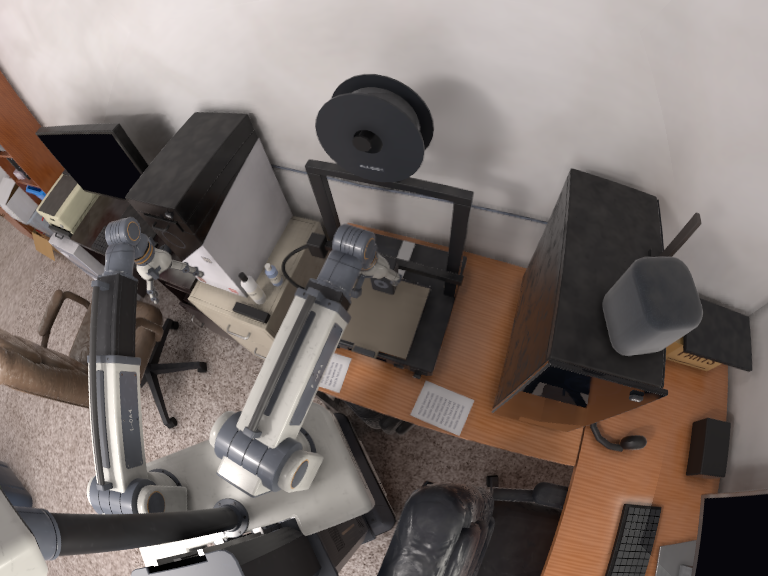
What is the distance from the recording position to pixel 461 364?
3.511 ft

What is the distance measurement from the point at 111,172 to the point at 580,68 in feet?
4.980

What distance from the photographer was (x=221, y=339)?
6.519ft

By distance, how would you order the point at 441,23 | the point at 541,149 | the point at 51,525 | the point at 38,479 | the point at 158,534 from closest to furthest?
the point at 51,525 < the point at 158,534 < the point at 441,23 < the point at 541,149 < the point at 38,479

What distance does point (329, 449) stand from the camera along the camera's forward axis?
724 millimetres

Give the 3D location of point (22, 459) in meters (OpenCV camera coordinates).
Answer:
(-2.642, 1.253, 1.648)

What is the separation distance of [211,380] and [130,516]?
1632 mm

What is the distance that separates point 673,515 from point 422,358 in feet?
3.152

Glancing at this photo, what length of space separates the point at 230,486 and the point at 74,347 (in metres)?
1.445

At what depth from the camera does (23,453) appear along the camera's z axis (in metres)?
1.670

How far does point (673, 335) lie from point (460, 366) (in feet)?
2.220

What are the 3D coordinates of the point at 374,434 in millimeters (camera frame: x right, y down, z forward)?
(-45, 693, 1698)

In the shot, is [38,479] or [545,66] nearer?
[545,66]

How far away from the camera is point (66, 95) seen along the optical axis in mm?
1127

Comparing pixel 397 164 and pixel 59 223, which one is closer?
pixel 397 164

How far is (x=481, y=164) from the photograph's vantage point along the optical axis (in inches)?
35.64

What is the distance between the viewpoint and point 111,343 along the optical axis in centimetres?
60.0

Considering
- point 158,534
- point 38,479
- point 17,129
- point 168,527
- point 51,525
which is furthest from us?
point 38,479

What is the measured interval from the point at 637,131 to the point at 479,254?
27.46 inches

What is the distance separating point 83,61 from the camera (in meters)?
0.918

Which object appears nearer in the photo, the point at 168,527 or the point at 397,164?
the point at 168,527

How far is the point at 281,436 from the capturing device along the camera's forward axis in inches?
22.72

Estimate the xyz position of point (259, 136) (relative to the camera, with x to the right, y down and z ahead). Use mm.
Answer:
(-394, -479, 1088)
